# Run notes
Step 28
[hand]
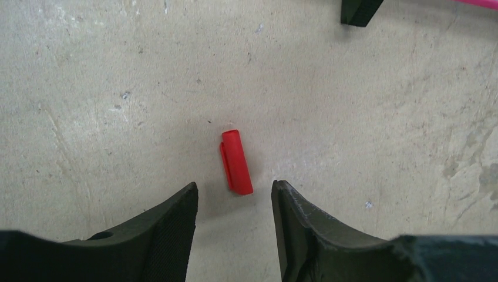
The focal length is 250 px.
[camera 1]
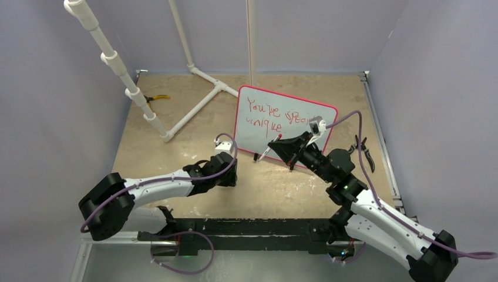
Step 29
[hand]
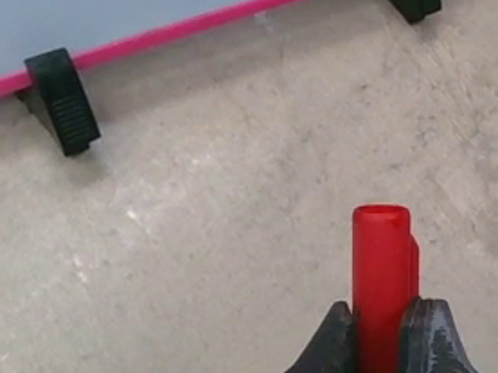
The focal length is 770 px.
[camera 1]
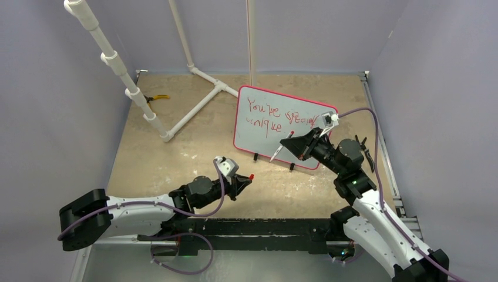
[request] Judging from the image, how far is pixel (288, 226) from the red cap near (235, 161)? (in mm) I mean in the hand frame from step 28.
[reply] About 53 mm.
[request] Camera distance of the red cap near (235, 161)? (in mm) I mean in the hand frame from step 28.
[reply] About 157 mm.
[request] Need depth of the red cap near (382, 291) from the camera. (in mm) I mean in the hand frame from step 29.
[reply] About 137 mm.
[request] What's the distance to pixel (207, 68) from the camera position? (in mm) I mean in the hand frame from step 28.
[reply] About 155 mm.
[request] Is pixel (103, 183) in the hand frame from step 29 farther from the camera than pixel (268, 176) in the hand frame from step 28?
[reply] Yes.
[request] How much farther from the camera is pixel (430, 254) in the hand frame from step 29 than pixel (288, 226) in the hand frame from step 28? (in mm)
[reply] 153 mm.
